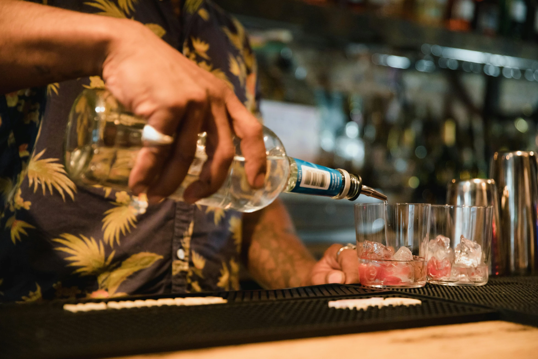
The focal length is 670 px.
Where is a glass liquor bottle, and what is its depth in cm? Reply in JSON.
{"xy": [122, 141], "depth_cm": 65.3}
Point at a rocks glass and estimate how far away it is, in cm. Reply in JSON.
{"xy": [392, 244], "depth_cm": 74.8}
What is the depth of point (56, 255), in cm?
85.9
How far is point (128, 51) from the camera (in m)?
0.60
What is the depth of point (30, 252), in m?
0.85
